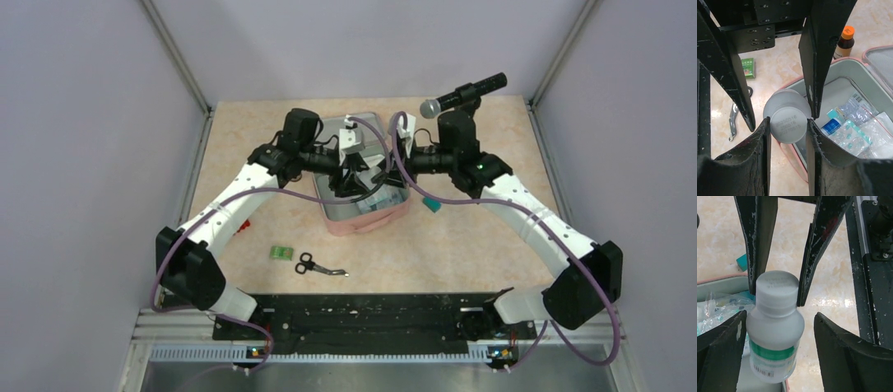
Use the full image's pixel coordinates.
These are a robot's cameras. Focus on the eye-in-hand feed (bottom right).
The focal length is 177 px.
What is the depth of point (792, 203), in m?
0.506
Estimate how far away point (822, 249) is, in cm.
9.9
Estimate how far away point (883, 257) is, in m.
0.445
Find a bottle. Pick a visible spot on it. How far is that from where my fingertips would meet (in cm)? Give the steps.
Where the fingertips would meet: pixel (779, 317), depth ≈ 14.9 cm
Bottle: pixel (776, 330), depth ≈ 11.9 cm
Forward = object depth − fingertip depth = 11.9 − 14.9 = -3.0 cm
Right of the fingertips ≈ -0.2 cm
Down from the fingertips ≈ 0.6 cm
Distance = √(forward² + right² + down²) = √((-3.0)² + (-0.2)² + 0.6²) = 3.1 cm
